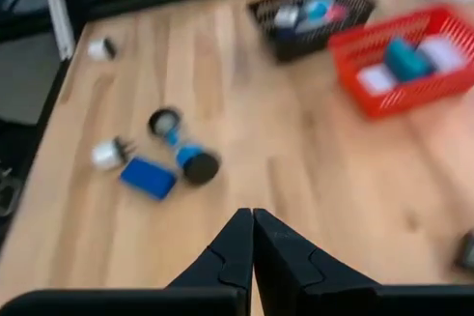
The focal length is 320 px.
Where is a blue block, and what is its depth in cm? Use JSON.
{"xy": [144, 174], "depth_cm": 36.9}
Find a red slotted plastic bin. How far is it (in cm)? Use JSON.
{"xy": [358, 44], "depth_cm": 38.8}
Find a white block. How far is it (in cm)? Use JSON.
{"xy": [376, 76], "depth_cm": 38.0}
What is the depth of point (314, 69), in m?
0.44
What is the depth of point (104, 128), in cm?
45.1
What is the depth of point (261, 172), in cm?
36.0
